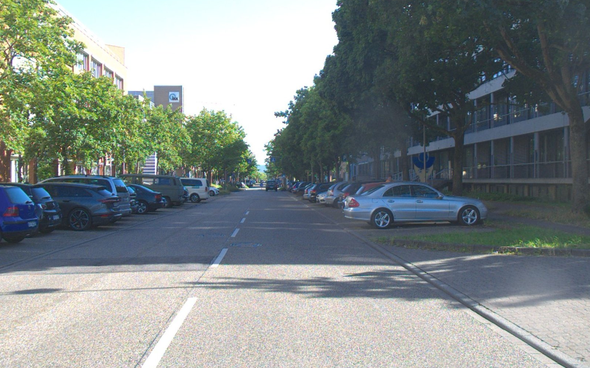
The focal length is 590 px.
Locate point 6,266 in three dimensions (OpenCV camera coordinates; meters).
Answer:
(-5.51, 1.50, 11.24)

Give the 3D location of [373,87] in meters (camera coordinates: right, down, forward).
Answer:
(2.99, -3.52, 22.69)

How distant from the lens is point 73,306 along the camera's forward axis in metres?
7.38

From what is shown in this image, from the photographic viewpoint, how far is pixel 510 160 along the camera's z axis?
151 feet

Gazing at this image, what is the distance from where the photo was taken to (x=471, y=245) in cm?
1238

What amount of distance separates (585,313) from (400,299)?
7.24 ft

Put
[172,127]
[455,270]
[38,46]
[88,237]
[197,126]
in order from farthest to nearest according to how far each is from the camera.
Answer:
[197,126] > [172,127] > [38,46] > [88,237] > [455,270]

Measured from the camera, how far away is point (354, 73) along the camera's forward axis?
89.0 feet

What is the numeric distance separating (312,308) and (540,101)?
20.4 metres

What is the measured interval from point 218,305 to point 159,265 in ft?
13.1

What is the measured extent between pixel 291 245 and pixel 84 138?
26.3 metres

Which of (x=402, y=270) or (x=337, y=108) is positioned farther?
(x=337, y=108)

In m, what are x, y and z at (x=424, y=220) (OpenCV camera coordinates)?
(4.25, 1.14, 19.57)

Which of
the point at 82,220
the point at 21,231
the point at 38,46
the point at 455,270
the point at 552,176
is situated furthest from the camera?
the point at 552,176

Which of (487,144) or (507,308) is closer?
(507,308)

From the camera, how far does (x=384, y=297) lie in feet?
26.5

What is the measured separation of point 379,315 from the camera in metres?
7.01

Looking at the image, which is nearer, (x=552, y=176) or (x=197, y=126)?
(x=552, y=176)

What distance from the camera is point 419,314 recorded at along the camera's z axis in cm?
713

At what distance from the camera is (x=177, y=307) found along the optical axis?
718cm

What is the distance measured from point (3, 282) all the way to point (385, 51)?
2131cm

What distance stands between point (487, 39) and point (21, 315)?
644 inches

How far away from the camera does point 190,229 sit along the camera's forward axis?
1965 cm
